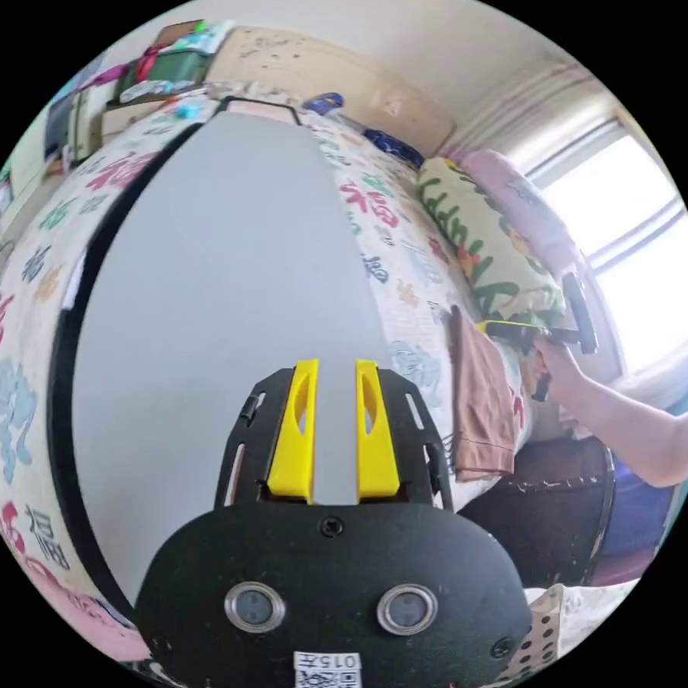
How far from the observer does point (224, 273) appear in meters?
0.300

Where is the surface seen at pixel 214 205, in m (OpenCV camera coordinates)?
(-0.254, -0.282, 0.332)

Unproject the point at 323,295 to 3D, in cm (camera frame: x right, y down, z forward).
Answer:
(-3.6, -8.4, 36.7)

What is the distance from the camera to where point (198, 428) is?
0.212 metres

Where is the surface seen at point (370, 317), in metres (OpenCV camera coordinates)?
(0.049, -0.049, 0.401)

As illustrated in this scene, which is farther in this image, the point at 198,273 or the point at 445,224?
the point at 445,224

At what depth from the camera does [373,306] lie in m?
0.419

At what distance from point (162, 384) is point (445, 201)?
4.044ft

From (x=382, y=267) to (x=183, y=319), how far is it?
0.436 meters

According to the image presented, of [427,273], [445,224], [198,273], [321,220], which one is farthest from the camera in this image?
[445,224]

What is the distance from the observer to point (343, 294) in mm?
392

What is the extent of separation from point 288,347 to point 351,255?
0.883 feet

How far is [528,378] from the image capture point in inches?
35.44

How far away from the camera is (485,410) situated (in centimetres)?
53.0

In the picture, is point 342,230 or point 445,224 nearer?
point 342,230

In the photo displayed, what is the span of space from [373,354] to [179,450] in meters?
0.323

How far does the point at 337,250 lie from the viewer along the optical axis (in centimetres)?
43.5

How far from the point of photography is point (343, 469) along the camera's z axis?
269 mm

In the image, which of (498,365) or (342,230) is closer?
(342,230)

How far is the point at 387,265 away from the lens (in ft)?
1.721

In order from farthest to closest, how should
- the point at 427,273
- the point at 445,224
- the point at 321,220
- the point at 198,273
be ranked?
the point at 445,224 > the point at 427,273 > the point at 321,220 > the point at 198,273

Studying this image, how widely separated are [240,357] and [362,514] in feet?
0.878

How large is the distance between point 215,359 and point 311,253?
0.861 feet
